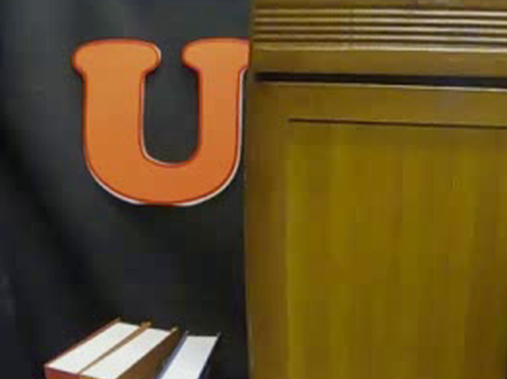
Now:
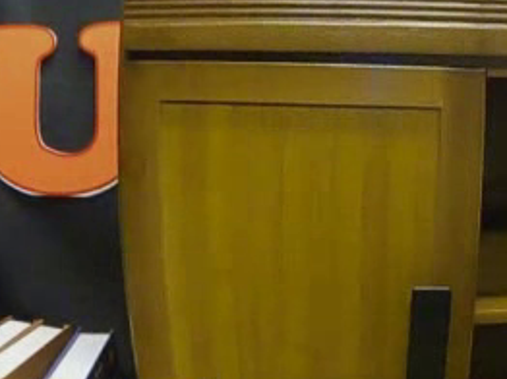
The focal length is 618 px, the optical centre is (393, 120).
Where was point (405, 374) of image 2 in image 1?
[505, 374]
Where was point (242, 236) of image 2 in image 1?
[362, 245]
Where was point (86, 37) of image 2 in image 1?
[190, 53]
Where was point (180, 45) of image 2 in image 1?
[308, 68]
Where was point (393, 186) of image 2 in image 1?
[503, 200]
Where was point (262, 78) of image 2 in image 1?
[384, 99]
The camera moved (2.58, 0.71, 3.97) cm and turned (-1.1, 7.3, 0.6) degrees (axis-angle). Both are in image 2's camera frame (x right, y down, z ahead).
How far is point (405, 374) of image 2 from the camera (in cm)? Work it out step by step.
In image 1: (505, 374)
Lens distortion: too large to triangulate
Depth: about 45.7 cm
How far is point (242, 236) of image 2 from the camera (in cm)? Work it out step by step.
In image 1: (362, 245)
Lens distortion: too large to triangulate
Depth: about 43.8 cm
